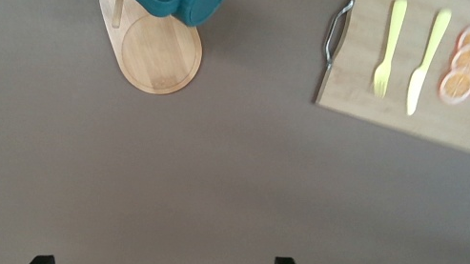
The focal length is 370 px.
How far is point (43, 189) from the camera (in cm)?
63.7
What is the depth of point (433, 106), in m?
0.64
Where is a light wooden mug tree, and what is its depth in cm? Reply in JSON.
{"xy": [158, 50], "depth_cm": 59.6}
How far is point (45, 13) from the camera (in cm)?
58.4
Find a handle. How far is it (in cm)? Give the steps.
Position in the image: (442, 20)
Opposite edges: (422, 69), (446, 9)
Size in the image = sqrt((446 - 422)^2 + (69 - 9)^2) = 65 px
Real size ≈ 10.1 cm
Distance from the camera = focal length * real size / size in the image = 370 * 10.1 / 65 = 57.5 cm
